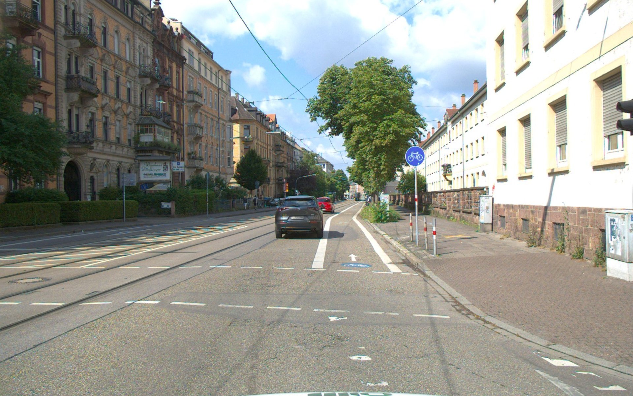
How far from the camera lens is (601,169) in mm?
10436

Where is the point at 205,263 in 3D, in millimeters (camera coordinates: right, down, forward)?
(-2701, 1506, 12337)

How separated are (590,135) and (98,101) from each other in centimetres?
4006

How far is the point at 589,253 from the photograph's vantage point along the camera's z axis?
36.0 feet

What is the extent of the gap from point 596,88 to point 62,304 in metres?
10.3

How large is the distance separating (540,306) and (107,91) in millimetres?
43848

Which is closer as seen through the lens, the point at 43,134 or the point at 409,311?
the point at 409,311

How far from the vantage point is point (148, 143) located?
49.4 meters

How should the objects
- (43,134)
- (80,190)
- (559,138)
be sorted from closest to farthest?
(559,138) → (43,134) → (80,190)

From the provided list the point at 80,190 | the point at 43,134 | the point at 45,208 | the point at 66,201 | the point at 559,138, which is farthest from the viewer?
the point at 80,190

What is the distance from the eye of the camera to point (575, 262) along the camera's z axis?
34.5 feet

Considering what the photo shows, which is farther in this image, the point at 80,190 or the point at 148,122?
the point at 148,122

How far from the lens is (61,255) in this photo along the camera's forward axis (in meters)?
14.2

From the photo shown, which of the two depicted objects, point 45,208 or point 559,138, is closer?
point 559,138

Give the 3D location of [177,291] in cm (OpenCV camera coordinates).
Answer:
(-228, 146, 843)

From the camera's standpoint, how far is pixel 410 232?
2038 cm

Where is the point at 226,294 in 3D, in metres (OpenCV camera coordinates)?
(-1.46, 1.47, 8.21)

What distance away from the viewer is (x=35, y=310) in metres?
7.39

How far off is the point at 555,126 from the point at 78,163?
35.9 meters

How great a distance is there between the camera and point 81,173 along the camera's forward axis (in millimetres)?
40429

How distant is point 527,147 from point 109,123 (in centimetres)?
3780

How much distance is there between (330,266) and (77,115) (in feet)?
113

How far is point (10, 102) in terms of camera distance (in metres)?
23.6
